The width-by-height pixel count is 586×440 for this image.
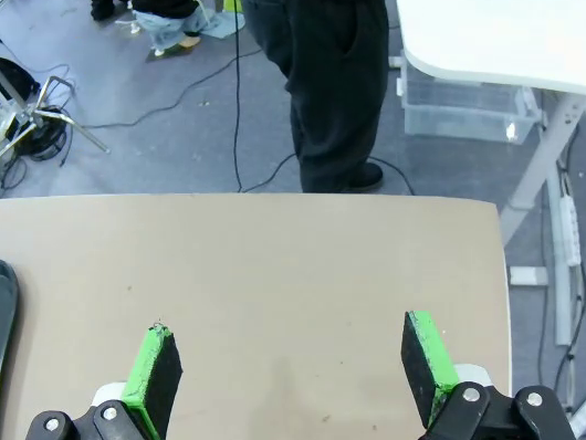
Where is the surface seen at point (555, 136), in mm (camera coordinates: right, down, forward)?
(441, -147, 567)

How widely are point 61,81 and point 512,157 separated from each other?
2.562 meters

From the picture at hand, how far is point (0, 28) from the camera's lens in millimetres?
3065

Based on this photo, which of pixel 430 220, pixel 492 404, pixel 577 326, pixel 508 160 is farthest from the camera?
pixel 508 160

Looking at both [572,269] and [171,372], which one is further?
[572,269]

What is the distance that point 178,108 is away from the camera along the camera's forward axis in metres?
1.911

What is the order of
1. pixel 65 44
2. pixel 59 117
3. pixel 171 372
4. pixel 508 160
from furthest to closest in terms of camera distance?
pixel 65 44, pixel 59 117, pixel 508 160, pixel 171 372

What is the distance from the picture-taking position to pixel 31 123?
192.2 centimetres

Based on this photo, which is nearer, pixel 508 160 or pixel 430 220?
pixel 430 220

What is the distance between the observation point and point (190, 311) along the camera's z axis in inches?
12.28

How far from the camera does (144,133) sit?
1.852 m

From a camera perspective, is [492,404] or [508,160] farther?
[508,160]

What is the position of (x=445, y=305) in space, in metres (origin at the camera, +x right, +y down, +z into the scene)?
(0.112, 0.063, 0.278)

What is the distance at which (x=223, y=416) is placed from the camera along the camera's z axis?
259 millimetres

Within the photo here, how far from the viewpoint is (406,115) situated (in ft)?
4.336

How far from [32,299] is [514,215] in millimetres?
911

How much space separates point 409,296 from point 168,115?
1850mm

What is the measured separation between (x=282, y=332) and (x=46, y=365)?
0.225 meters

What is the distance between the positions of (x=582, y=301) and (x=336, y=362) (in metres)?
1.171

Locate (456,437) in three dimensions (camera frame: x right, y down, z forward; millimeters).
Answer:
(35, 47, 73)

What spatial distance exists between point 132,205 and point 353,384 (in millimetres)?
279

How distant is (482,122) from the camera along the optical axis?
1.286m

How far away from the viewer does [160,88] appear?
201.5 cm
